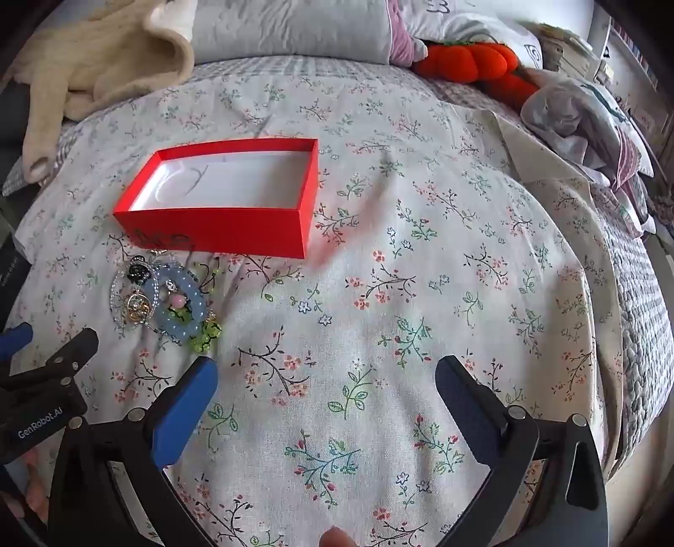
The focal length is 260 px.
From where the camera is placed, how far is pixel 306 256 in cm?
21.3

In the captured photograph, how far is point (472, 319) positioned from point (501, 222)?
14.5 centimetres

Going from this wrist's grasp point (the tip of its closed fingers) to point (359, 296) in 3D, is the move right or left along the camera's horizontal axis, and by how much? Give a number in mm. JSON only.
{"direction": "right", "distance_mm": 22}

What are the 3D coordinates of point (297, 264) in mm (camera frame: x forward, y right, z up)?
(207, -26, 16)

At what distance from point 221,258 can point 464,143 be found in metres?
0.434

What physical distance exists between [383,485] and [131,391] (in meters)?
0.194

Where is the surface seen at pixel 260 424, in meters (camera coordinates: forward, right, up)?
(0.142, -0.043, -0.088)

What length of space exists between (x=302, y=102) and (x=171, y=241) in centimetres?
33.1

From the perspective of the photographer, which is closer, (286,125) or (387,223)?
(387,223)

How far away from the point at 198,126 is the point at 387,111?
0.333 meters

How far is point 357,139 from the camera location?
31.5 cm

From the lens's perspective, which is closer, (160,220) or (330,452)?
(330,452)

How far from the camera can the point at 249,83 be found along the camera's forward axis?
35.3 centimetres

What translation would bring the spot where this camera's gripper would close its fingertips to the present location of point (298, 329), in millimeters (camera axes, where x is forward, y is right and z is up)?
(54, -23, 5)

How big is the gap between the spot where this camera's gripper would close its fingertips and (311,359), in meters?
0.047

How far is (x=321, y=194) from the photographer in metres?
0.252

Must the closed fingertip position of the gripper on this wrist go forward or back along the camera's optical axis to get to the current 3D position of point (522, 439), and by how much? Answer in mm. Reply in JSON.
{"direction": "back", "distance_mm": 81}

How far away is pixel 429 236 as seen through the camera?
0.234m

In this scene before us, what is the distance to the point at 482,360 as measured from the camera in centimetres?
17.8

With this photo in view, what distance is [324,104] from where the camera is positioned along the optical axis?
14.36 inches

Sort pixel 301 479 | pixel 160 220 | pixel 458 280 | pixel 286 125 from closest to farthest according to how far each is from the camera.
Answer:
pixel 301 479 < pixel 160 220 < pixel 458 280 < pixel 286 125

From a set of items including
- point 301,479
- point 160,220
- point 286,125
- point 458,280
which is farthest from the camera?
point 286,125

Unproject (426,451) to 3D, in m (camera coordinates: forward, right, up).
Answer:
(0.141, 0.065, -0.113)

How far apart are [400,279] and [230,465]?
19.0cm

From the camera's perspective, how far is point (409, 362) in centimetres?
17.8

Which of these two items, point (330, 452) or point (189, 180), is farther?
point (189, 180)

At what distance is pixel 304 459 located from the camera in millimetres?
134
